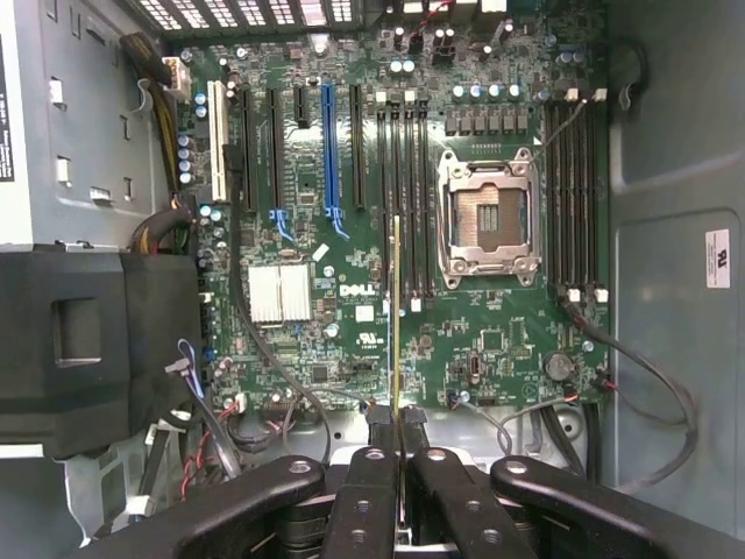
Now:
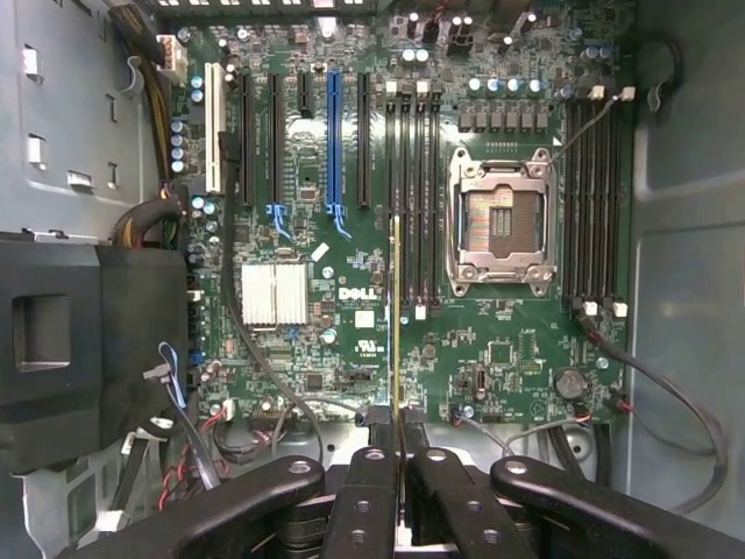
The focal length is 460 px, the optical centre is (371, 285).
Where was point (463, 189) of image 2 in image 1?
[452, 188]
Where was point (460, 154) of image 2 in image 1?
[447, 156]
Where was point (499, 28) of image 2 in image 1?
[480, 38]
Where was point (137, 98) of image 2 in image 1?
[147, 117]
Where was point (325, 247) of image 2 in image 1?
[325, 247]
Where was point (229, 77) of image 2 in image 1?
[230, 93]
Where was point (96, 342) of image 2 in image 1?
[122, 340]
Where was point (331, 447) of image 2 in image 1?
[337, 435]
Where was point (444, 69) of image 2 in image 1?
[429, 78]
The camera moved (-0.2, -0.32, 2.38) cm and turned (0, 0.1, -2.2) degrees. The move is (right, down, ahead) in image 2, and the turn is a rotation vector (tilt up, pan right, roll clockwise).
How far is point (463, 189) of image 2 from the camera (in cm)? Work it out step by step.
In image 1: (452, 188)
Lens distortion: small
Corrected for the turn = (452, 188) rotated by (0, -0.1, 2.2) degrees = (455, 191)
Parallax in x = 455 - 463 = -8 px, too small to triangulate
Estimated depth: about 31.6 cm
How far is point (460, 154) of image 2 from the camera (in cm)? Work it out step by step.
In image 1: (447, 156)
Lens distortion: small
Corrected for the turn = (447, 156) rotated by (0, -0.1, 2.2) degrees = (451, 159)
Parallax in x = 451 - 460 = -9 px, too small to triangulate
Estimated depth: about 31.9 cm
